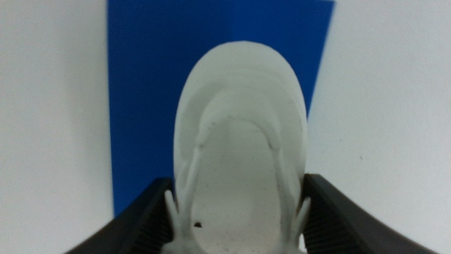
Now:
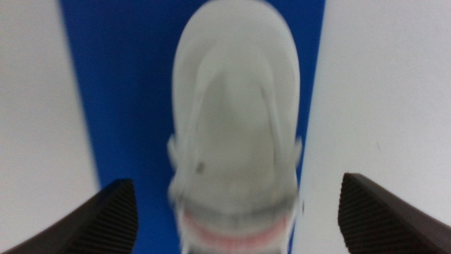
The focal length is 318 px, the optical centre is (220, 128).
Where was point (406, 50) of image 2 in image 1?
[388, 79]
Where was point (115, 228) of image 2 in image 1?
on the gripper
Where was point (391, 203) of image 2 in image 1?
on the gripper
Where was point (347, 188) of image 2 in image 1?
on the gripper
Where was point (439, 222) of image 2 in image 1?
on the gripper
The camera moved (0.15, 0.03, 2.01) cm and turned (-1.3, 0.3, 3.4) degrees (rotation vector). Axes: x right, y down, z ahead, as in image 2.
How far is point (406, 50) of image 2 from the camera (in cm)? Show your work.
In image 1: (388, 79)
Lens distortion: small
Corrected for the turn = (388, 79) rotated by (1.3, -0.3, -3.4) degrees = (383, 62)
Disparity in x = 383 - 406 = -23 px
Pixels from centre = 383 - 220 = 163 px
Depth = (focal length * move right - pixels from centre * move ahead) / disparity = (318 * 0.15 - 163 * 2.01) / (-23) = (47.7 - 327.63) / (-23) = -279.93 / (-23) = 12.2 cm
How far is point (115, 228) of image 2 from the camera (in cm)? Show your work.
In image 1: it moves with the camera, so can't triangulate
Depth by eye ~ 10.2 cm
